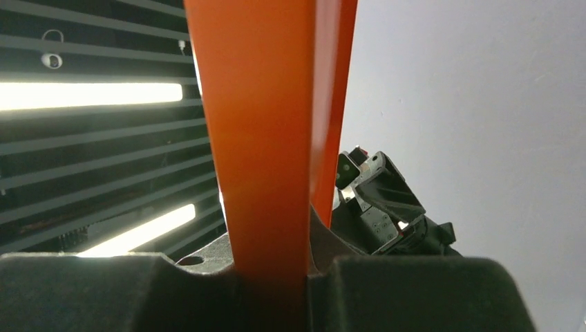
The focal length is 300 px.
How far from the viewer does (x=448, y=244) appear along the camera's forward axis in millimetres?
391

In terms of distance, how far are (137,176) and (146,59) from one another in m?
0.877

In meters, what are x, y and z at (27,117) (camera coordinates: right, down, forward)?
(-1.532, -0.263, 1.675)

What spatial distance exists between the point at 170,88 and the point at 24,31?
836 millimetres

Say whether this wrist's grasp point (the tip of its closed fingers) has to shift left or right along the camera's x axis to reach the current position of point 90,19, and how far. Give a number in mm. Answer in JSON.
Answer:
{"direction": "left", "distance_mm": 1189}

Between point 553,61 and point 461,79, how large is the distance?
144 mm

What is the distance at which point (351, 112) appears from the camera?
731 millimetres

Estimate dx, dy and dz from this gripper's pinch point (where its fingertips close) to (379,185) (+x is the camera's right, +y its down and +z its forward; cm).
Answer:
(8.8, 0.2, 15.4)

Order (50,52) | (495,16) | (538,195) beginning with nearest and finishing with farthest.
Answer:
(495,16), (538,195), (50,52)

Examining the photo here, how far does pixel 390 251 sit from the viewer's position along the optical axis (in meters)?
0.311

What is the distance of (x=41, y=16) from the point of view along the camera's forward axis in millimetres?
1547

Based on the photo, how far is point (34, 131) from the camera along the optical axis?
1.743m

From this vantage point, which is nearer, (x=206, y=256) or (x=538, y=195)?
(x=206, y=256)

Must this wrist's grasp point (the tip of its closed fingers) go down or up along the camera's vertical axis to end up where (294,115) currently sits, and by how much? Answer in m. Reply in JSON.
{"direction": "up", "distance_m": 0.027}

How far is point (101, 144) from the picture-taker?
205.6 centimetres

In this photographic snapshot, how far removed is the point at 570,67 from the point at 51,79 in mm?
2222

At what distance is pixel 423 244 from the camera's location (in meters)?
0.343

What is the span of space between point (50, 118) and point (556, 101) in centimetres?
230.3

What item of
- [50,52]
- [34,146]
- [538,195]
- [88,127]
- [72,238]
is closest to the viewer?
[538,195]

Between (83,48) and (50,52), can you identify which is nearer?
(50,52)

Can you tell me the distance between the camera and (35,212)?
1.896 meters

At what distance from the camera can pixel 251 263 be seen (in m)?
0.069

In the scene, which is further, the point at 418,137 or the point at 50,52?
the point at 50,52

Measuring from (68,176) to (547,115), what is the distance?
2.460 meters

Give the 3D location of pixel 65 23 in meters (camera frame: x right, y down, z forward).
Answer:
(-1.301, -0.790, 1.659)

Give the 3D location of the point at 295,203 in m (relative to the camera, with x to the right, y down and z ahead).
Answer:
(-0.001, 0.008, 0.062)

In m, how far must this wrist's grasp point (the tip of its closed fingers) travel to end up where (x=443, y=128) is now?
0.599
